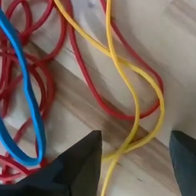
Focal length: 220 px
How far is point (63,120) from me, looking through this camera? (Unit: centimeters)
About 11.0 cm.
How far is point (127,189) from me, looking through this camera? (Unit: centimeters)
About 11.0 cm.
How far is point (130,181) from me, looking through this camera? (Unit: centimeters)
About 10.9 cm.
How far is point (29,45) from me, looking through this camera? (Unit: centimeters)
About 10.6 cm.
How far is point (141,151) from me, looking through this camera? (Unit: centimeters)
About 10.5 cm.
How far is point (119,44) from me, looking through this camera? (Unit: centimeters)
About 9.7 cm.
